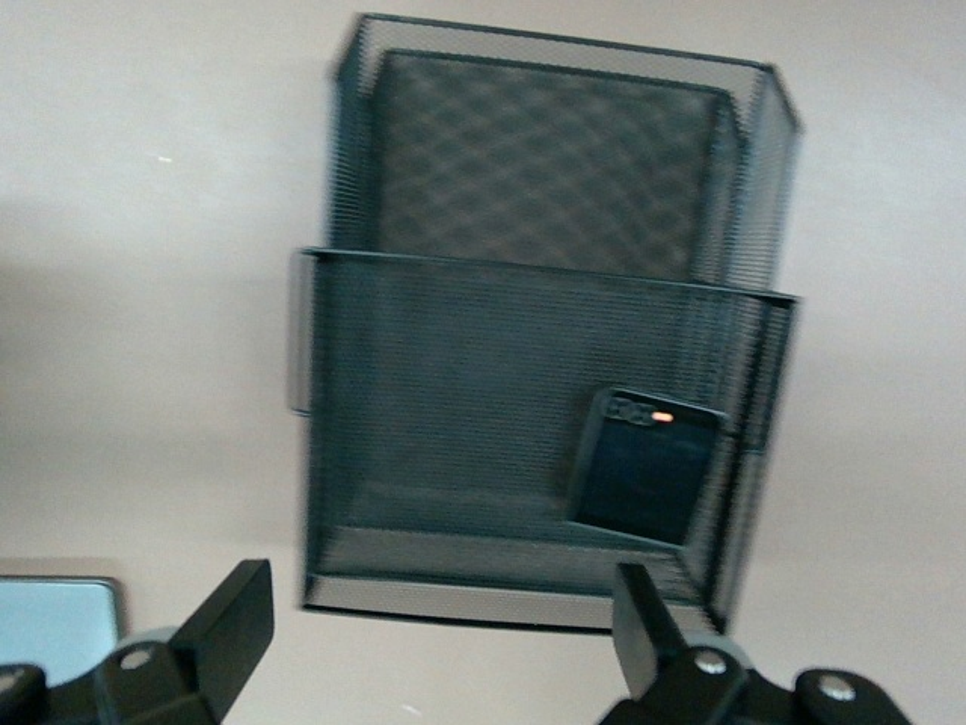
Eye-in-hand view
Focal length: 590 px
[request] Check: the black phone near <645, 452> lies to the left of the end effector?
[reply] No
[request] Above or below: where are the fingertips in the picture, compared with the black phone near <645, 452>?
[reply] In the picture, the fingertips are below the black phone near <645, 452>.
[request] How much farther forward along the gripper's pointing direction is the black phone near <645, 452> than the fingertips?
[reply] 15.5 centimeters more.
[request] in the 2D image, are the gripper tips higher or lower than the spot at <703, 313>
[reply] The gripper tips are lower in the 2D image.
